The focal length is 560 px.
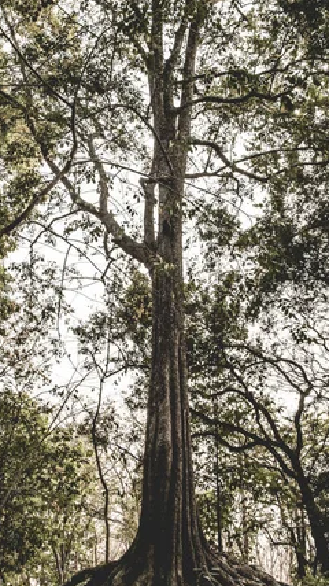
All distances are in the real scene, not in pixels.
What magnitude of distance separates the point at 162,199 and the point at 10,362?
14.0ft

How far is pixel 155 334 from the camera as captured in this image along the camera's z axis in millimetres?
6656

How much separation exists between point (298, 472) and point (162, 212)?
5574 millimetres

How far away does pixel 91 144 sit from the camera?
6606 millimetres

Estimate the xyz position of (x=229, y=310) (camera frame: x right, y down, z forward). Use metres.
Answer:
(1.04, 0.28, 8.86)

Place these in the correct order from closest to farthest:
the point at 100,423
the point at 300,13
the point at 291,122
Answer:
the point at 300,13 < the point at 291,122 < the point at 100,423

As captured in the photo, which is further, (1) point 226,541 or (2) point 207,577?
(1) point 226,541

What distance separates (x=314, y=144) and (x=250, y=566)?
5452 millimetres

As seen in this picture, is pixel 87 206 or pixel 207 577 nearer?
pixel 207 577

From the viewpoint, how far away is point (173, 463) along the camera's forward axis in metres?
5.80

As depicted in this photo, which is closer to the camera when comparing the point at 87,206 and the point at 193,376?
the point at 87,206

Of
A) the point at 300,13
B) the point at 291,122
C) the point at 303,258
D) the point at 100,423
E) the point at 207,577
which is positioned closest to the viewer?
the point at 207,577

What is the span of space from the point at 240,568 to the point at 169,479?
1316 mm

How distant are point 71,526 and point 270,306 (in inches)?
250

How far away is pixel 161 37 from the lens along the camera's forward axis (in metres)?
6.46

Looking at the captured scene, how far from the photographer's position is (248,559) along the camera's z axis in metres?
12.3

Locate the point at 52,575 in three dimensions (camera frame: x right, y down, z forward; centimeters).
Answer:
(-313, 789, 1578)

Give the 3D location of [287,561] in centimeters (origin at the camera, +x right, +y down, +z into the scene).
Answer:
(421, 921, 1941)

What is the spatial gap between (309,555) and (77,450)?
22.3 ft

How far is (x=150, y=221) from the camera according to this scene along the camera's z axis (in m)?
7.91

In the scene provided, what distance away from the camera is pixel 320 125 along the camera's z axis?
7736 mm

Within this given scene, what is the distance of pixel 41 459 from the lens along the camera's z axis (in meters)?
9.72

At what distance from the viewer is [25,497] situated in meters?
9.99
